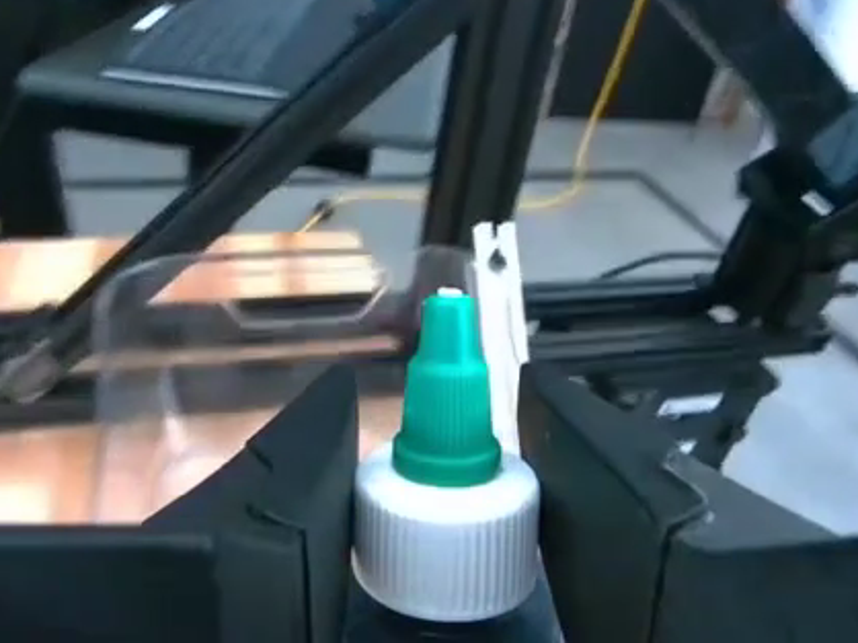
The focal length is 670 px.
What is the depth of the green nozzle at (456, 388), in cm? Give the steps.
Physical size ≈ 1.1 cm
Edges: (405, 388), (489, 388)
Apparent size = 489 - 405 = 84 px
Distance from the camera = focal length · physical size / apparent size = 670 · 1.1 / 84 = 8.8 cm
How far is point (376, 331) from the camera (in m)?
0.359
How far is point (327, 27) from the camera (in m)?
0.669
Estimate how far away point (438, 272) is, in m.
0.317
